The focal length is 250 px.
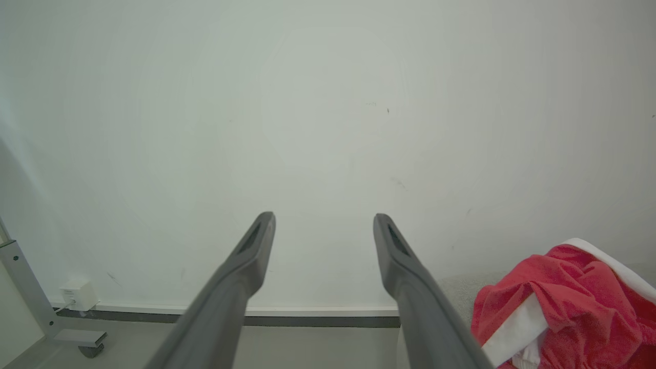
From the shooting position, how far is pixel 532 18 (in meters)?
0.433

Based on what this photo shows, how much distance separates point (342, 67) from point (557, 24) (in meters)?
0.403

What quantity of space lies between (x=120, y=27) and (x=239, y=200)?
0.453 m

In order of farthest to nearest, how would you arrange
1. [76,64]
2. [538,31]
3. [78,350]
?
[78,350] → [76,64] → [538,31]

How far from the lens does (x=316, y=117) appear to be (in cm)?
54.2

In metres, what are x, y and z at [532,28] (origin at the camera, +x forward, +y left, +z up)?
(0.438, -0.379, 0.324)

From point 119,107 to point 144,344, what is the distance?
26.48 inches

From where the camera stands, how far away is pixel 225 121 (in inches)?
22.33

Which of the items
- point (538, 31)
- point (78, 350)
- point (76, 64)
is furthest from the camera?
point (78, 350)

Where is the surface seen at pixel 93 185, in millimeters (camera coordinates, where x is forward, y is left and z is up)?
(666, 642, 51)

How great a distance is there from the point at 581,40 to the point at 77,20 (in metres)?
1.043

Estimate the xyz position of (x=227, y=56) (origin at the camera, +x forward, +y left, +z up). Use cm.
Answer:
(51.8, 20.9, 31.0)

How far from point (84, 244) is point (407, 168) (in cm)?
96.4

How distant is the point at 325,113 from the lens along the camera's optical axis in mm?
537

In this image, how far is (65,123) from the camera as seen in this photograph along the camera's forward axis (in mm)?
612

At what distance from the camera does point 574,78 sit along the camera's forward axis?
45.6cm

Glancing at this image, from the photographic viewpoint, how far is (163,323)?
79.7cm

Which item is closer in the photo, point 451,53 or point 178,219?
point 451,53

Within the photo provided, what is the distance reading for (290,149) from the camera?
1.879 ft

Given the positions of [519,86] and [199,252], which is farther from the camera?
[199,252]

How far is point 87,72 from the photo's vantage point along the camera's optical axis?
0.560m

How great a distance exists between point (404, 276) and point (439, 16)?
559 millimetres
